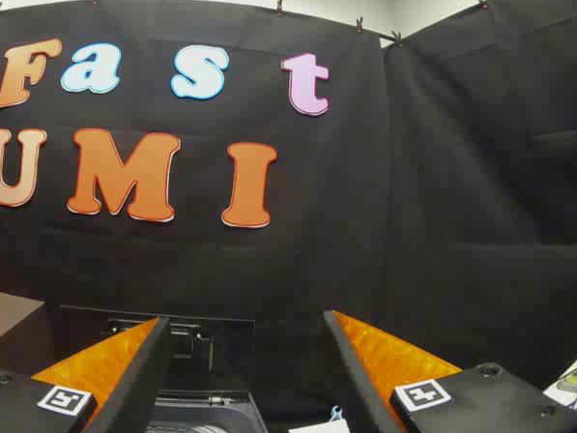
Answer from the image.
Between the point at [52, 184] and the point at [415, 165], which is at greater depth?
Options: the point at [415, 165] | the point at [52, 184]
the point at [415, 165]
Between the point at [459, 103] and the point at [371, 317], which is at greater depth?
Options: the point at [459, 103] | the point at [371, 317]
the point at [371, 317]
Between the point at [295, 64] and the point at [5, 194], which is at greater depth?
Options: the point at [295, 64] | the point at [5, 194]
the point at [295, 64]
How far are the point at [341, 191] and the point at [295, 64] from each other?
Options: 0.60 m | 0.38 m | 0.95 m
0.60 m
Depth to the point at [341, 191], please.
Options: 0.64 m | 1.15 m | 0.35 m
1.15 m
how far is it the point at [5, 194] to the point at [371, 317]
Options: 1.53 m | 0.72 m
1.53 m
